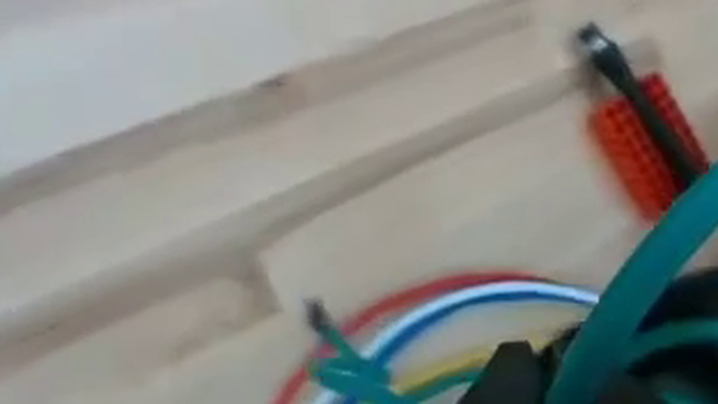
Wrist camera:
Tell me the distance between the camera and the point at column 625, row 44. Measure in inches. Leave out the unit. 14.9
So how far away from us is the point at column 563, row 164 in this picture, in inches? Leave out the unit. 14.0
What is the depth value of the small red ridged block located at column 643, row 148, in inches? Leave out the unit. 14.1
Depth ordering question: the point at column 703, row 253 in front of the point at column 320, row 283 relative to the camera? no
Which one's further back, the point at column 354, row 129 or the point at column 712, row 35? point at column 712, row 35
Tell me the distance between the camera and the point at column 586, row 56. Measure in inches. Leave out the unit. 14.6
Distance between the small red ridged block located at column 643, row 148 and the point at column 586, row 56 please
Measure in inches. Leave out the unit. 2.2
